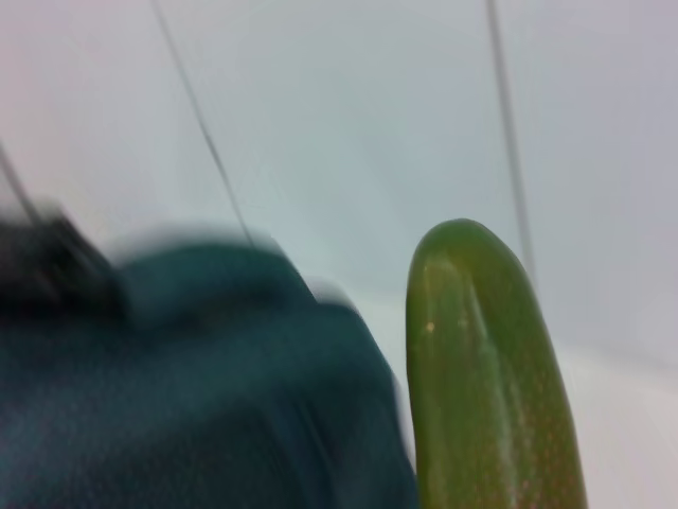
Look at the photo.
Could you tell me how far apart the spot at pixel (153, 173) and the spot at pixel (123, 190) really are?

12.1 cm

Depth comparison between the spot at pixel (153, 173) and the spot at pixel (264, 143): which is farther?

the spot at pixel (153, 173)

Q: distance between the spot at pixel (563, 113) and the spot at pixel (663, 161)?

7.1 cm

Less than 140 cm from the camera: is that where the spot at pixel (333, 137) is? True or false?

true

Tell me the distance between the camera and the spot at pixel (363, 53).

50.7 cm

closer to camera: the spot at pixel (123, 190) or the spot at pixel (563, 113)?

the spot at pixel (563, 113)

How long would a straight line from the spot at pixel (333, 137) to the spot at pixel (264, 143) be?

9.2 cm

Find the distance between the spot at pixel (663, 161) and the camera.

41.1 cm

